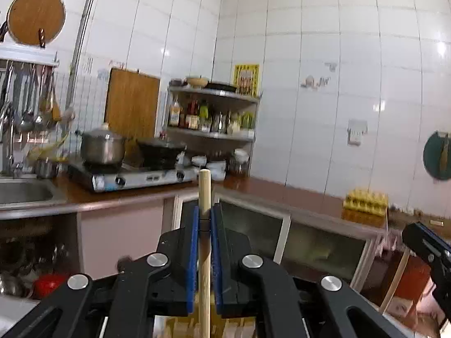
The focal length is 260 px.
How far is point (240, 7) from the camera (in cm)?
217.2
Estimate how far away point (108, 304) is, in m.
0.063
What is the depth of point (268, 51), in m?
2.009
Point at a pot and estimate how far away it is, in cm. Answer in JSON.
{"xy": [101, 146], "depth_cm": 121.2}
